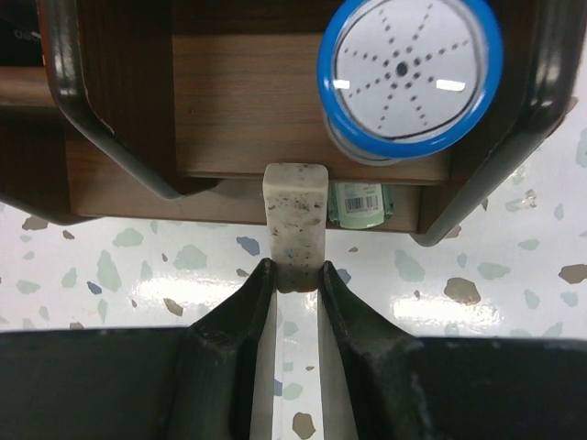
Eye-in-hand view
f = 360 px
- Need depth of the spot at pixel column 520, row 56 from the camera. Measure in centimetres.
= 7.3
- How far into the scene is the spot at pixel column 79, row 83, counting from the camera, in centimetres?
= 8.1
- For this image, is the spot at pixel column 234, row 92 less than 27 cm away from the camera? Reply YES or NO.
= YES.
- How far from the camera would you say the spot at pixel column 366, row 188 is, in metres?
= 0.146
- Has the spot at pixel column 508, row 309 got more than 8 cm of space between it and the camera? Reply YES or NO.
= YES.
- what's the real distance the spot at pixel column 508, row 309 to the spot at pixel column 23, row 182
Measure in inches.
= 9.9
